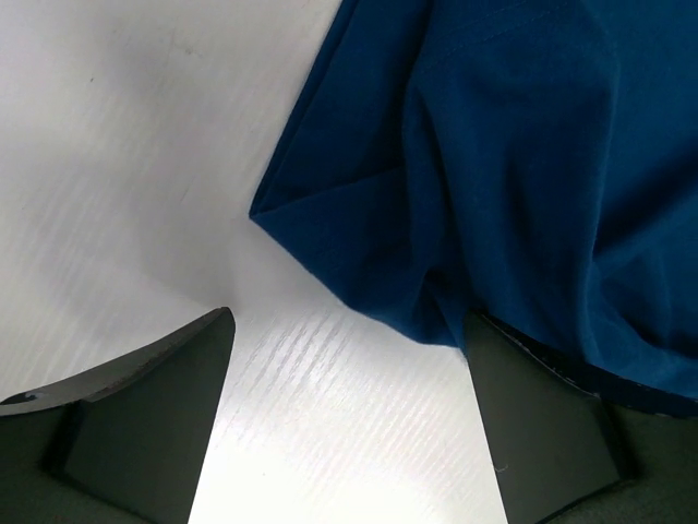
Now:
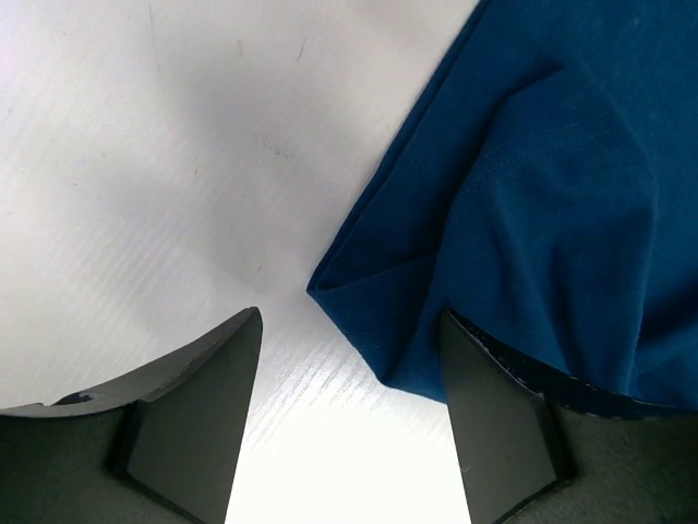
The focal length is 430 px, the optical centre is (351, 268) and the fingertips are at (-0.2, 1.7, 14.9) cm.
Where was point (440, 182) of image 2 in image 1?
[383, 81]
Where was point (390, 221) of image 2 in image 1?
[333, 129]
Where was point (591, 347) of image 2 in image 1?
[552, 252]
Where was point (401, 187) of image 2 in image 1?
[340, 88]
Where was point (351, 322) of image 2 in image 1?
[304, 244]
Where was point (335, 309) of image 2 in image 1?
[283, 232]
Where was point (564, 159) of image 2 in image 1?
[507, 46]
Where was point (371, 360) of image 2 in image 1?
[331, 284]
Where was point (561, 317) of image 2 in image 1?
[518, 226]
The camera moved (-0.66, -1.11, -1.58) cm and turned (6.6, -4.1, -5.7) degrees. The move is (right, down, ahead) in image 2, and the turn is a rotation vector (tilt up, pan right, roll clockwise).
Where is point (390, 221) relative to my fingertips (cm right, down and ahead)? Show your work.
Match in image 1: (333, 129)
Lens distortion: small
With the camera's turn undone = (333, 129) rotated by (-6.6, 4.1, 5.7) degrees = (375, 182)
Shift in y = 182 - 221 = -39 px
Pixels from centre = 182 - 268 = -86 px
Depth = (focal length × move down - pixels from centre × move ahead) / shift = (430 × (-1.11) - (-86) × (-1.58)) / (-39) = (-477.3 - 135.88) / (-39) = -613.18 / (-39) = 15.7 cm
Right of the camera = (x - centre x) × depth / focal length = (390 - 351) × 15.7 / 430 = 1.4 cm
Down from the camera = (y - centre y) × depth / focal length = (221 - 268) × 15.7 / 430 = -1.7 cm
Offset = (right, down, depth) - fingertips = (1.4, -1.7, 15.7) - (-0.2, 1.7, 14.9) = (1.6, -3.4, 0.8) cm
Would closing now pinch that exact spot? no
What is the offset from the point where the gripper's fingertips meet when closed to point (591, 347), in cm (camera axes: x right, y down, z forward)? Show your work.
Match in image 1: (552, 252)
Lens distortion: small
With the camera's turn undone = (552, 252) rotated by (-6.6, 4.1, 5.7) degrees = (590, 324)
Shift in y = 324 - 347 = -23 px
Pixels from centre = 324 - 268 = 56 px
Depth = (focal length × move down - pixels from centre × move ahead) / shift = (430 × (-1.11) - 56 × (-1.58)) / (-23) = (-477.3 - (-88.48)) / (-23) = -388.82 / (-23) = 16.9 cm
Right of the camera = (x - centre x) × depth / focal length = (591 - 351) × 16.9 / 430 = 9.4 cm
Down from the camera = (y - centre y) × depth / focal length = (347 - 268) × 16.9 / 430 = 3.1 cm
Offset = (right, down, depth) - fingertips = (9.4, 3.1, 16.9) - (-0.2, 1.7, 14.9) = (9.6, 1.4, 2.0) cm
Would closing now pinch that exact spot? no
